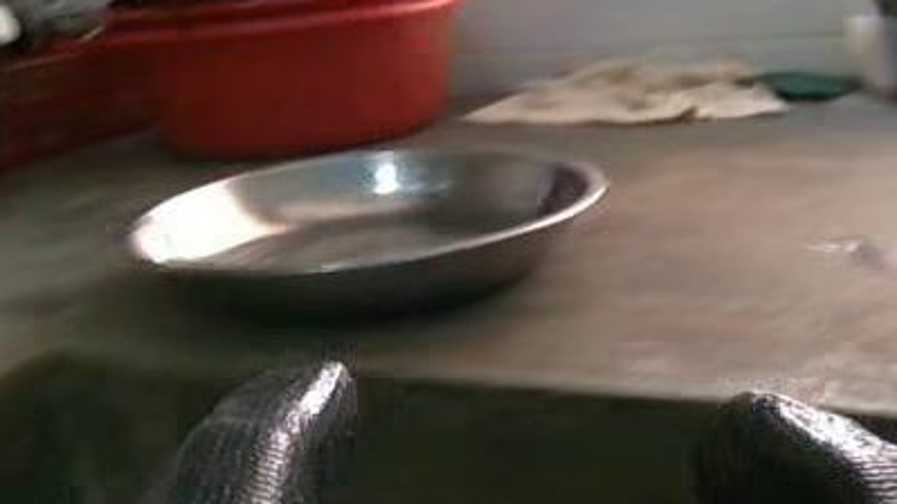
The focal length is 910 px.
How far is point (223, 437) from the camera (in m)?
0.076
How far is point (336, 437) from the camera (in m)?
0.090
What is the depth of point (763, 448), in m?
0.088
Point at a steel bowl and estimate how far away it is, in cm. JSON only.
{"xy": [399, 228], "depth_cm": 40.6}
